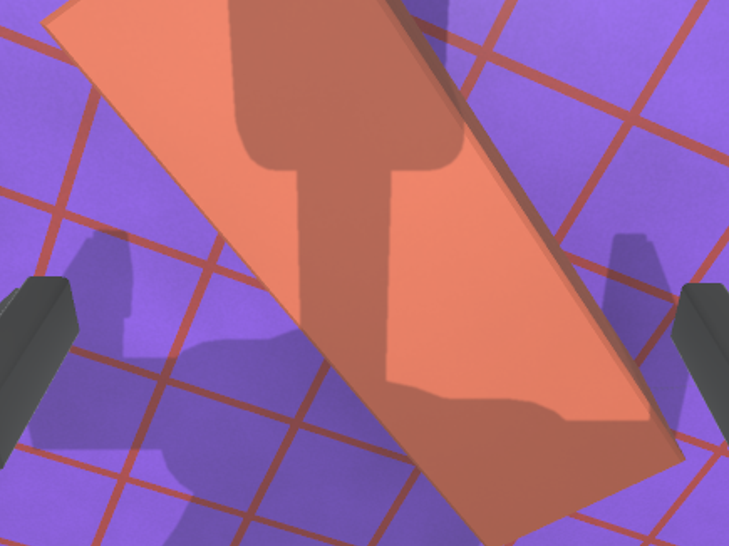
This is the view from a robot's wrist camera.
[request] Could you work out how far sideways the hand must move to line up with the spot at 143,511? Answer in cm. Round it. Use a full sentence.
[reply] Laterally, the spot at 143,511 lies away from the gripper tips by 6 cm left.
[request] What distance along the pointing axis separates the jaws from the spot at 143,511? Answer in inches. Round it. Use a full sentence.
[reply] To be level with the spot at 143,511, the gripper must still advance 1 in.
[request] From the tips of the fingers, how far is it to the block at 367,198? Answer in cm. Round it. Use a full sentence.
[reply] Right now, the block at 367,198 is 2 cm from the gripper tips.
